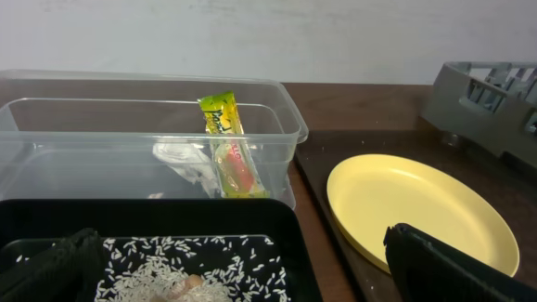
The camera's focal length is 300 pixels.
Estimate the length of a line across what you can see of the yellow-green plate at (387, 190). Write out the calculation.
Actual span ≈ 17.4 cm
Edge pixels: (333, 211), (500, 216)
Apparent span = √((500 − 333)² + (216 − 211)²) = 167 px
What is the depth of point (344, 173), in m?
0.373
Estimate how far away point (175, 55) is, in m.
0.568
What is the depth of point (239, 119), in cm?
34.6
